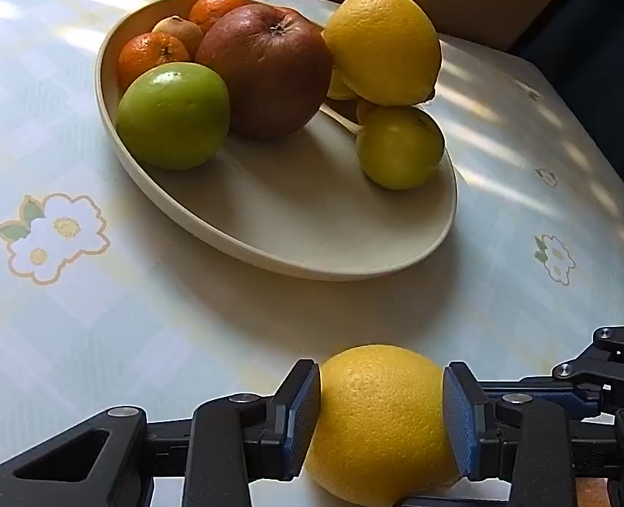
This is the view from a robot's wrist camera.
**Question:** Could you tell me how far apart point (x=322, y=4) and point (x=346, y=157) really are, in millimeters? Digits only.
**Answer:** 201

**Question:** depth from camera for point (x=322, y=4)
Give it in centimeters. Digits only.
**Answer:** 43

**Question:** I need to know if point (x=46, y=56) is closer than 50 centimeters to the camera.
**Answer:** Yep

